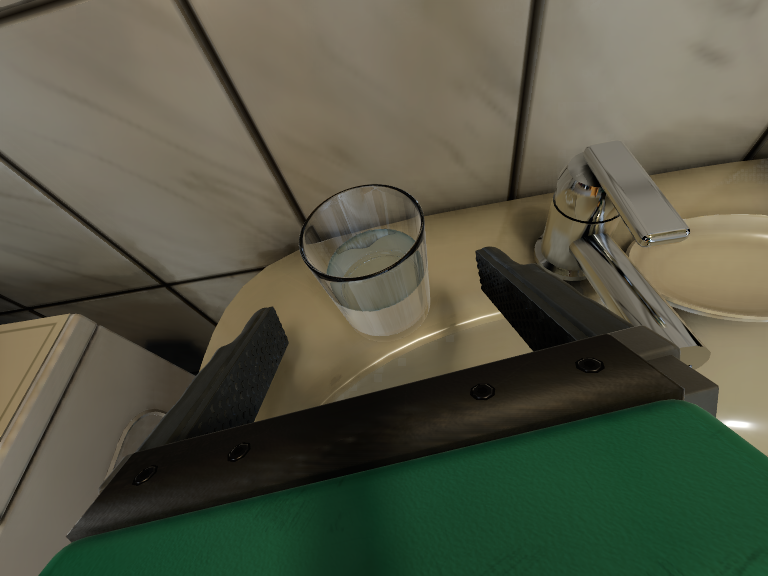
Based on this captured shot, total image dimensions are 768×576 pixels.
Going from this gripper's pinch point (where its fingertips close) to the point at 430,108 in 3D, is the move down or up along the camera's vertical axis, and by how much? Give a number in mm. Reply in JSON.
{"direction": "up", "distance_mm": 137}

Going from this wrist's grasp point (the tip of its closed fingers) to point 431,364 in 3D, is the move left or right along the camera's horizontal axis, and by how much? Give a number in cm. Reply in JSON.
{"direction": "right", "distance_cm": 4.1}

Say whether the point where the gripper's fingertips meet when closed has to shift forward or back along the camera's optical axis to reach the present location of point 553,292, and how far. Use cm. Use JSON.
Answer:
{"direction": "back", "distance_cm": 7.1}

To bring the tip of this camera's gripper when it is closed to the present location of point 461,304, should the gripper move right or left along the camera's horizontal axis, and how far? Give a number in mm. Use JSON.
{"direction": "right", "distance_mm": 65}

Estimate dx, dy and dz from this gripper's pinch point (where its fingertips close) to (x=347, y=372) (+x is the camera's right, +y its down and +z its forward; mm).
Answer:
(-24, 58, 73)

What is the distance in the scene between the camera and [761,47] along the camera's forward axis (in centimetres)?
22.6

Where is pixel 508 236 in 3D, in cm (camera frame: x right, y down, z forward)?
(10.9, -4.5, 29.9)

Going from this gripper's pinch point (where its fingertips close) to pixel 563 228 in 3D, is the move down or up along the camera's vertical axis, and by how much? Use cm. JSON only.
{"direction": "up", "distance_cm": 4.6}

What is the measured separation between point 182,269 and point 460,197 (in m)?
0.315

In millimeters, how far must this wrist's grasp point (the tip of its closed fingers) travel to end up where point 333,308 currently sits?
116

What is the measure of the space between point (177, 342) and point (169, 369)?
0.211 metres

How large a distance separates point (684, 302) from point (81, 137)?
0.440 metres

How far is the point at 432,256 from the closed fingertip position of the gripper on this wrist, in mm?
131

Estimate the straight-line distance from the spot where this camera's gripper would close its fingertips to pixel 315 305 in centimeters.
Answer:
12.8

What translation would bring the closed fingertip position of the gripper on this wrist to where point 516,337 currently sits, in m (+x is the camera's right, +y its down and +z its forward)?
(0.108, 0.034, 0.085)

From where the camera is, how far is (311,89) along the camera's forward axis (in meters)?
0.235

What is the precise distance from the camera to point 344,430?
67mm

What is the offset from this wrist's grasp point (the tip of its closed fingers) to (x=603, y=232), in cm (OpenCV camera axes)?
(14.8, -4.2, 3.9)

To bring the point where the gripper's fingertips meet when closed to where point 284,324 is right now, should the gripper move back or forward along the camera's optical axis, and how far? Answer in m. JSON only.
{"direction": "forward", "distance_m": 0.109}

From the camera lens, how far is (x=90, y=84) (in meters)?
0.227
